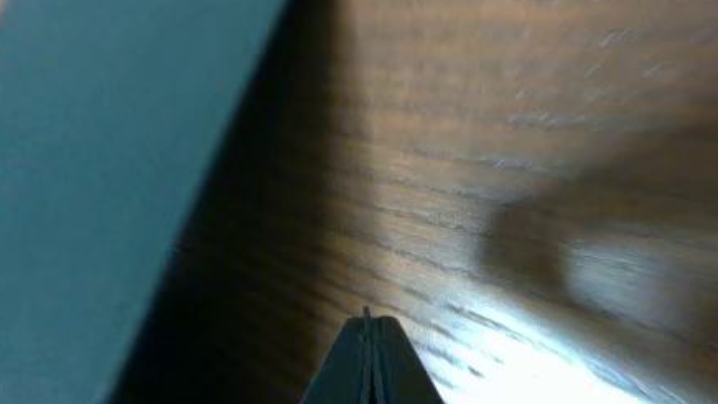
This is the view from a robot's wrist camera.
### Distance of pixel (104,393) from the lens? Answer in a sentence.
Pixel (104,393) sits 10.5 cm from the camera.

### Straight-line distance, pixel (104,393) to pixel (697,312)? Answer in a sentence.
Pixel (104,393) and pixel (697,312) are 10.8 cm apart.

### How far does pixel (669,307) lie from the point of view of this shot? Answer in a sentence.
The camera sees pixel (669,307) at a depth of 9.1 cm.

